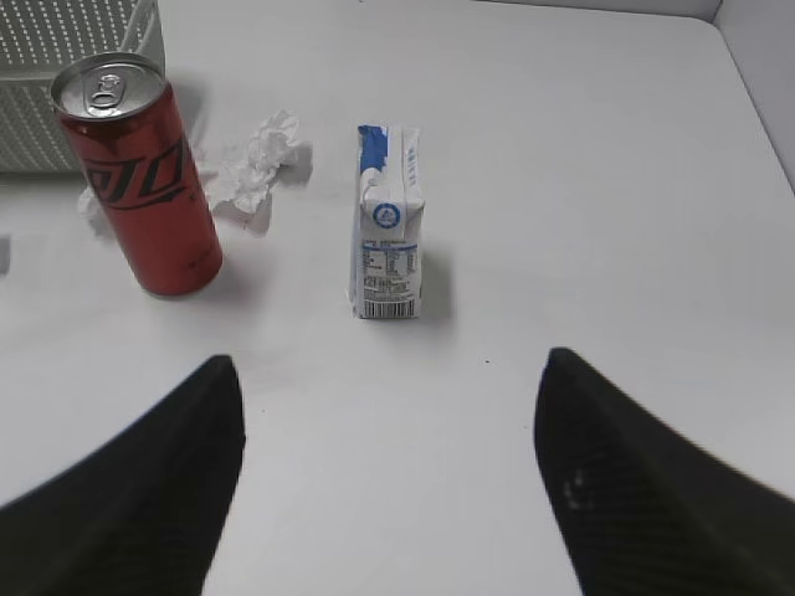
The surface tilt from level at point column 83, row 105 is 9 deg.
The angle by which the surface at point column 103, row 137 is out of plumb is 4 deg.
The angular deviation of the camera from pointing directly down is 37 deg.
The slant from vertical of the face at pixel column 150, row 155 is 1 deg.
